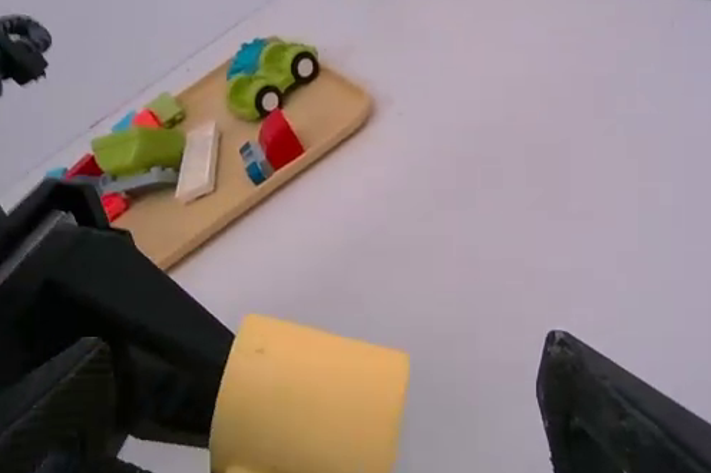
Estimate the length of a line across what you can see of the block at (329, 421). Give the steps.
Actual size ≈ 3.1 cm
Edges: (217, 403), (398, 432)
Apparent size = √((398 − 217)² + (432 − 403)²) = 183 px
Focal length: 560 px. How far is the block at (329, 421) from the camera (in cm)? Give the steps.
Depth = focal length × actual size / apparent size = 560 × 3.1 / 183 = 9.5 cm
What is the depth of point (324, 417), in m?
0.10
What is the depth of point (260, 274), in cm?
37.5
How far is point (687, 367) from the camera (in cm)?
21.7
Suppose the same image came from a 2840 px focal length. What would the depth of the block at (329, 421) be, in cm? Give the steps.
Depth = focal length × actual size / apparent size = 2840 × 3.1 / 183 = 48.1 cm
